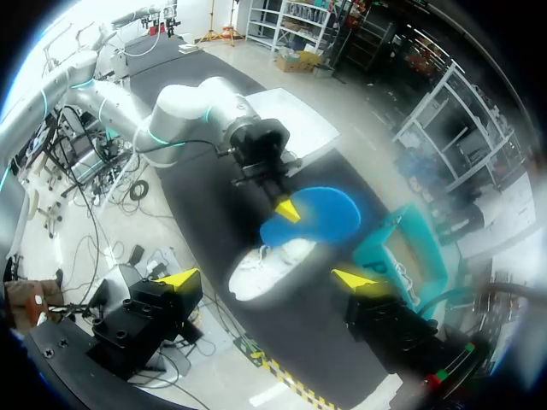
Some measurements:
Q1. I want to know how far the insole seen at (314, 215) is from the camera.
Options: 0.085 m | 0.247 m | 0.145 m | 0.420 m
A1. 0.247 m

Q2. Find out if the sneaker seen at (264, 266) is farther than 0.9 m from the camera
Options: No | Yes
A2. No

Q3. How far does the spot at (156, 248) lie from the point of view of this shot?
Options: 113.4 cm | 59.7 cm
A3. 113.4 cm

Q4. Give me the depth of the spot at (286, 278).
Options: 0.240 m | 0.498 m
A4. 0.498 m

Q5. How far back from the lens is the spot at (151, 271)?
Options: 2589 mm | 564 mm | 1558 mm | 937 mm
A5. 937 mm

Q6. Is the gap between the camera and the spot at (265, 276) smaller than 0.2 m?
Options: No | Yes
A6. No

